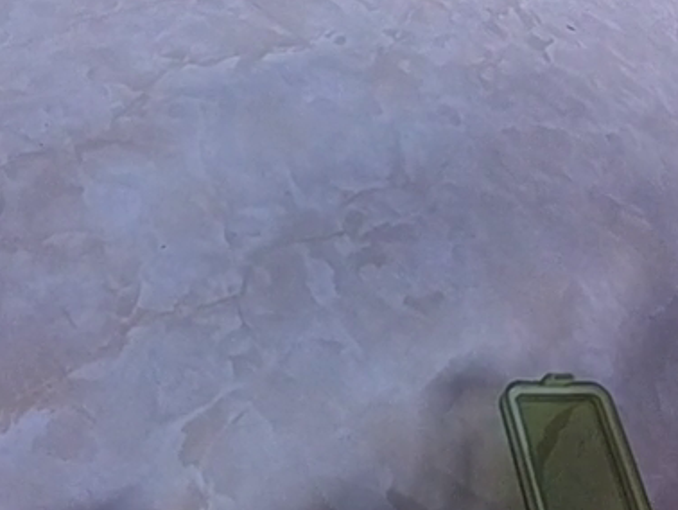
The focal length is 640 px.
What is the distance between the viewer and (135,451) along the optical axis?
0.375ft

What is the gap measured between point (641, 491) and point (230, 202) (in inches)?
4.69

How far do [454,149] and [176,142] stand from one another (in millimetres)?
90

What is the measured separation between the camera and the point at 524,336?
16.2cm

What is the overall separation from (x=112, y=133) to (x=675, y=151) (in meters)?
0.24

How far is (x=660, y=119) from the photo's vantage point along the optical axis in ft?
0.91

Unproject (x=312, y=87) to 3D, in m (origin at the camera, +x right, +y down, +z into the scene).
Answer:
(-0.009, -0.055, 0.203)

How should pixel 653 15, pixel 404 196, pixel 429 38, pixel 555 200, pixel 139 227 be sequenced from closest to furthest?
pixel 139 227
pixel 404 196
pixel 555 200
pixel 429 38
pixel 653 15

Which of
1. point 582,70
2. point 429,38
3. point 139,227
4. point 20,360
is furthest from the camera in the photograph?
point 582,70

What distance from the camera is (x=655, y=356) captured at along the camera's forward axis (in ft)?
0.56

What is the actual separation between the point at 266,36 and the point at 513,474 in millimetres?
162

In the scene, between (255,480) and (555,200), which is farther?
(555,200)

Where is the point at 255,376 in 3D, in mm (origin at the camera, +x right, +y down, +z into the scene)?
(-18, 26, 132)

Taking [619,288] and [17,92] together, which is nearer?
[17,92]

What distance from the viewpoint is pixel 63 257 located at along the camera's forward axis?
13.6cm

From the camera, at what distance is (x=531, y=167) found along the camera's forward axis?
0.694 ft

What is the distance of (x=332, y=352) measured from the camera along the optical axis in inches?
5.60

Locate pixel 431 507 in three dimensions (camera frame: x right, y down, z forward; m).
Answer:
(0.019, 0.053, 0.125)

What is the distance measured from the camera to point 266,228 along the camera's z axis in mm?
159

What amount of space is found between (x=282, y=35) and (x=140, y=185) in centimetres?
9.2

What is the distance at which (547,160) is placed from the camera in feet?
0.71

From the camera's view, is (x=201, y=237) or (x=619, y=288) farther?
(x=619, y=288)

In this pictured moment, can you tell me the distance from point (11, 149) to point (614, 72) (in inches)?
10.76
